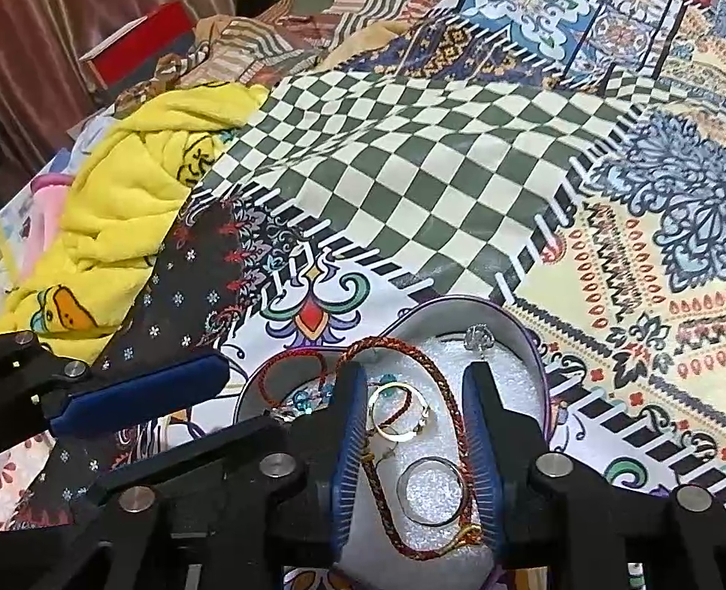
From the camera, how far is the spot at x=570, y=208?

Estimated at 175 mm.

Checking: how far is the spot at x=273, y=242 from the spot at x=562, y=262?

Approximately 135 mm.

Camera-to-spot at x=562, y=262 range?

173 mm.

